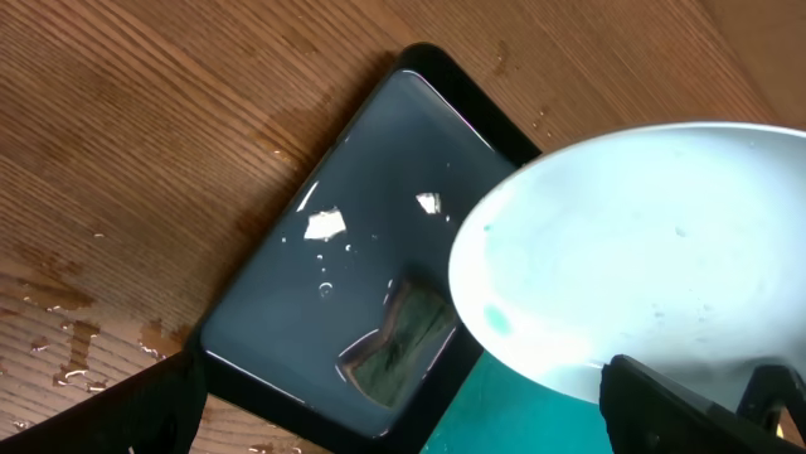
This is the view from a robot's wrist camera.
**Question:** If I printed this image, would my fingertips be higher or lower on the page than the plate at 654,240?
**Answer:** Lower

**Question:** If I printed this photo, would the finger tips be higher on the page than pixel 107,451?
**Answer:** Yes

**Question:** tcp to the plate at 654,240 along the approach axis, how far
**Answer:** Approx. 0.084 m

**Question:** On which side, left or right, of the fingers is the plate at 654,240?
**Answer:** Right

